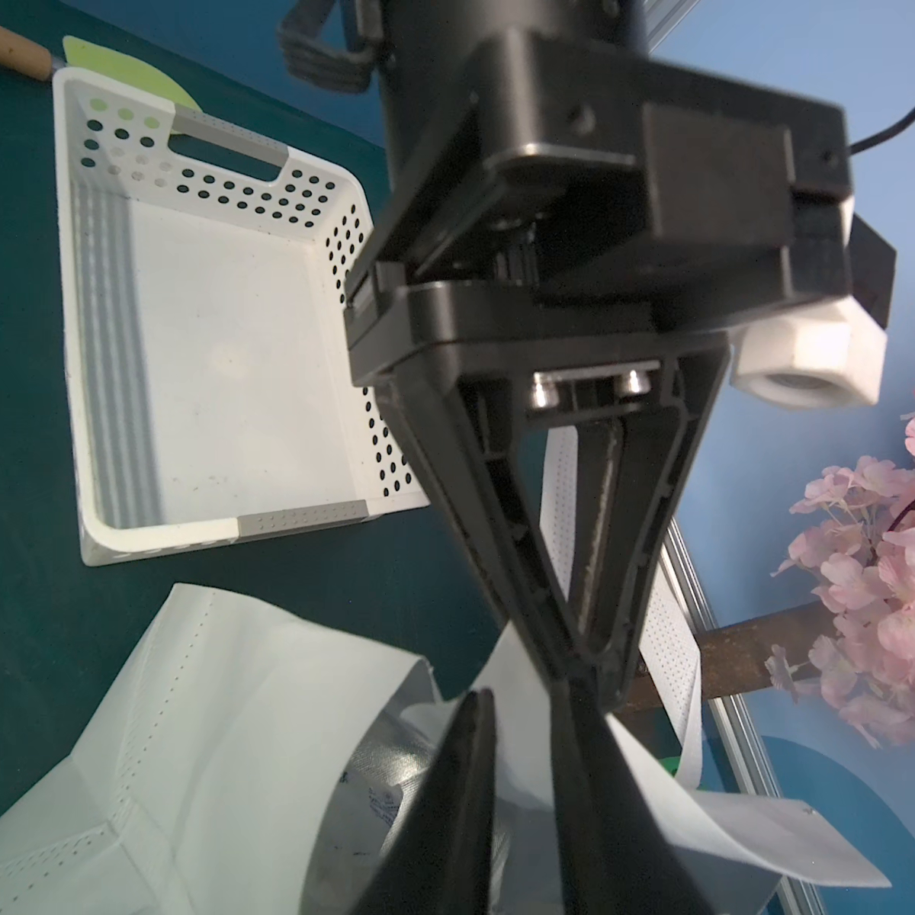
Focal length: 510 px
How far in front of the end effector tip, along its axis, is the white perforated basket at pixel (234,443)? Use mm. Answer: Estimated 279 millimetres.
How far sideways must you move the gripper to be aligned with the white perforated basket? Use mm. Answer: 219 millimetres left to line up with the white perforated basket.
